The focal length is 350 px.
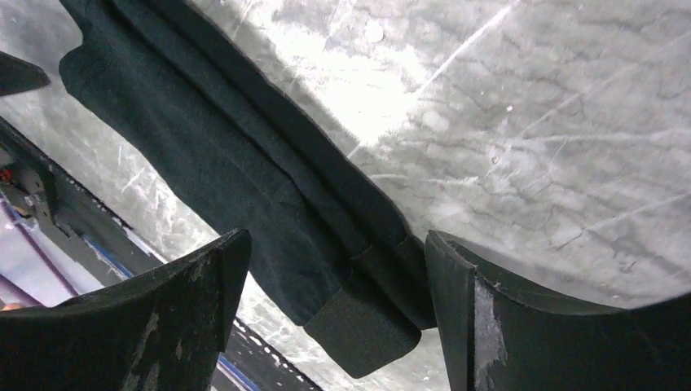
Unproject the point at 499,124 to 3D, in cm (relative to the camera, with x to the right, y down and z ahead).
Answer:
(5.1, -2.4, 12.0)

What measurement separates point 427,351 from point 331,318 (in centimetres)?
5.3

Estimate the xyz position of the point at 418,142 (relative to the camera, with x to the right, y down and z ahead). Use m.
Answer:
(0.026, -0.020, 0.138)

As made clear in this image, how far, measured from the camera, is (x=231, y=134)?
0.173 meters

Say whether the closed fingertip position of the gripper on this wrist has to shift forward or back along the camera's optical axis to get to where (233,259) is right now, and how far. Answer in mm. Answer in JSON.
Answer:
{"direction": "back", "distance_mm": 18}

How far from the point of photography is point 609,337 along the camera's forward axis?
4.8 cm

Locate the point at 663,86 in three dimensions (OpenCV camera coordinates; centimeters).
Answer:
(8.6, -2.9, 9.6)

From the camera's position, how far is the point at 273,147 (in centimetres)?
16.4

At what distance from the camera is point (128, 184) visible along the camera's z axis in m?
0.266

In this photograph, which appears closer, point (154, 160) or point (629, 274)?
point (629, 274)

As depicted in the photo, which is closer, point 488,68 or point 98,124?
point 488,68

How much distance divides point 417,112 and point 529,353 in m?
0.092

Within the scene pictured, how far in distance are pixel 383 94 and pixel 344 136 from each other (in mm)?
26

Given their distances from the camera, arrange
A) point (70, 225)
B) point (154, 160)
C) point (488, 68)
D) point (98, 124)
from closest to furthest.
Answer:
point (488, 68), point (154, 160), point (98, 124), point (70, 225)

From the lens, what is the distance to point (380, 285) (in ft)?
0.543

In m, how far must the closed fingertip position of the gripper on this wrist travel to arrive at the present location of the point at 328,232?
0.018

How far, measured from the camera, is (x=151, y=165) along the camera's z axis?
0.785 ft

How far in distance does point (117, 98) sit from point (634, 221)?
258 millimetres

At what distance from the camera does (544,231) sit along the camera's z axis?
12.8 centimetres

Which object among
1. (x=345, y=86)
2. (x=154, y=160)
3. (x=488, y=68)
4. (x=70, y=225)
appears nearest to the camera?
(x=488, y=68)

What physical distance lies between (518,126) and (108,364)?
0.126m

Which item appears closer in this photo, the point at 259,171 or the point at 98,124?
the point at 259,171

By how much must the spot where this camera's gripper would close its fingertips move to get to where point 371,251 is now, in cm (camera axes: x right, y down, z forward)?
(1.4, 0.7, 1.1)

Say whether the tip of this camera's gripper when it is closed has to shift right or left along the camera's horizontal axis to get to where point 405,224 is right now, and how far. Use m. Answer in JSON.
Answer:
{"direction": "right", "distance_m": 0.029}

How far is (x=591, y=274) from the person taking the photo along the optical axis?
0.126m

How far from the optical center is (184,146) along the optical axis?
198mm

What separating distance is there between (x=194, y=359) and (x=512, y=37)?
0.437ft
